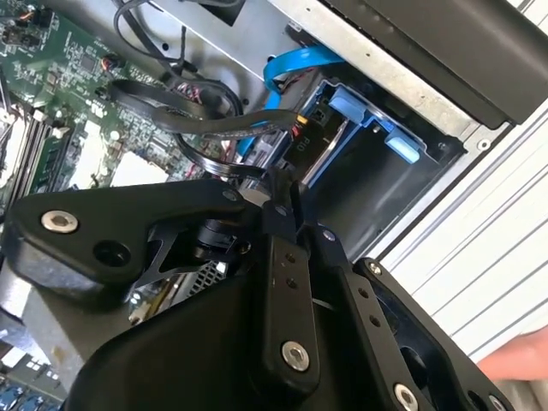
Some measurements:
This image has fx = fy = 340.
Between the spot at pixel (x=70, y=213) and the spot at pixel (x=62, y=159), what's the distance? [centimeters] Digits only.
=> 29.9
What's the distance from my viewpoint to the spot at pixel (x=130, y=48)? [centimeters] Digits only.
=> 29.1
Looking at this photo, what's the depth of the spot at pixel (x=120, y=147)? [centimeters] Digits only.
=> 31.5
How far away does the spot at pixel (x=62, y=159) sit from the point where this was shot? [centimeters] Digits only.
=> 32.5
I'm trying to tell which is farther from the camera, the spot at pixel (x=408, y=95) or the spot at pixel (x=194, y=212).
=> spot at pixel (x=408, y=95)
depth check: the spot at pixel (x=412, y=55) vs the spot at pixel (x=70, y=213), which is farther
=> spot at pixel (x=412, y=55)
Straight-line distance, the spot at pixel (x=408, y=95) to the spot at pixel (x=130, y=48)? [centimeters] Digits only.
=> 25.3
